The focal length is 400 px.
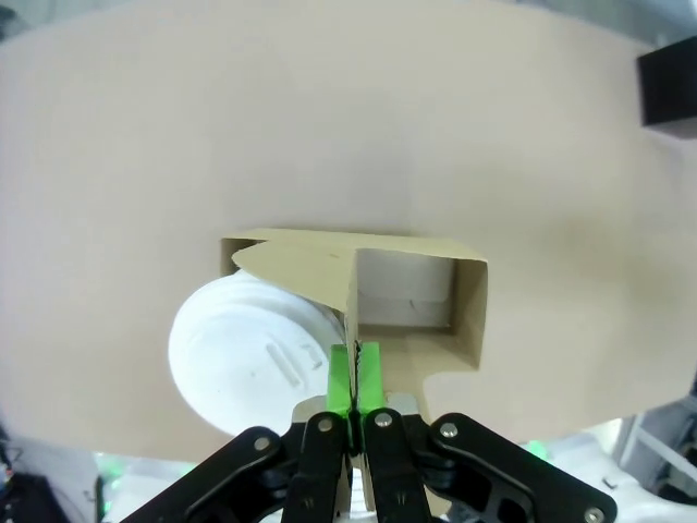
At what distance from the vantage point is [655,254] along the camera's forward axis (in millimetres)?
471

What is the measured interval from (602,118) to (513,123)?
153 mm

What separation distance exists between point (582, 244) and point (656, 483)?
257.2 centimetres

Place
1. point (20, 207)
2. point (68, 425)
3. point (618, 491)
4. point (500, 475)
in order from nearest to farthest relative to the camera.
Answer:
point (500, 475)
point (20, 207)
point (68, 425)
point (618, 491)

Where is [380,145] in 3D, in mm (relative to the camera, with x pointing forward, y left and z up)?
(417, -35, 133)

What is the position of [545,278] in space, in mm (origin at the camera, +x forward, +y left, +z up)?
(457, -249, -14)

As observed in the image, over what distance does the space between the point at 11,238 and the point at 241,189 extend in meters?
0.337

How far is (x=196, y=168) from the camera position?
403mm

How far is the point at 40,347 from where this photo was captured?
0.411 m

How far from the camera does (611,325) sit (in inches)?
18.86

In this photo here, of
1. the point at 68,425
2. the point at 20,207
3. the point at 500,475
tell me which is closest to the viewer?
the point at 500,475

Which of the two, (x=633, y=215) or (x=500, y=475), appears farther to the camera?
(x=633, y=215)

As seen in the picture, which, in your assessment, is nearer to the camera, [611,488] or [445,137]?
[445,137]

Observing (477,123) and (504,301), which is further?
(504,301)

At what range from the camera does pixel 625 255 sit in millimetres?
465

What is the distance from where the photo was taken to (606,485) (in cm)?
53.2

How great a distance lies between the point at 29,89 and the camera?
0.361m

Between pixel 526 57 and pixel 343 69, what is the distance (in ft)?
0.772

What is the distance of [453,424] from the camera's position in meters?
0.101

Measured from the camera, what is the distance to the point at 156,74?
38.1 cm

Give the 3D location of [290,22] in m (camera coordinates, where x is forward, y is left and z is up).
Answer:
(0.387, 0.066, 0.278)

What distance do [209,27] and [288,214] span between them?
0.796 feet

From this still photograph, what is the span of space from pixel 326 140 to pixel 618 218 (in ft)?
1.334
